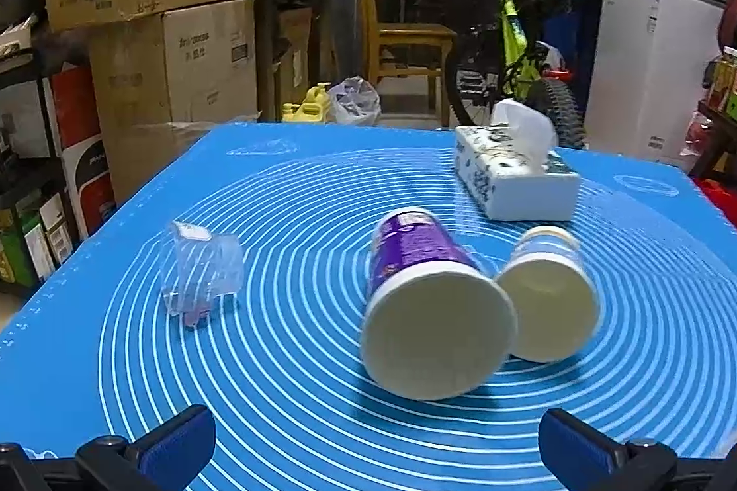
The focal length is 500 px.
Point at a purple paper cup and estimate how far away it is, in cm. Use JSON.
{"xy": [439, 324], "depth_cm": 24.2}
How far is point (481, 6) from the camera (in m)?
1.35
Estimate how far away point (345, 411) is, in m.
0.26
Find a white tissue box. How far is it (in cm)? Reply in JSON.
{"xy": [495, 172], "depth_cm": 41.3}
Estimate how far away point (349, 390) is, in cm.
27.2
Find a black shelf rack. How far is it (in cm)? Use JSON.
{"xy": [32, 175], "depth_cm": 88.6}
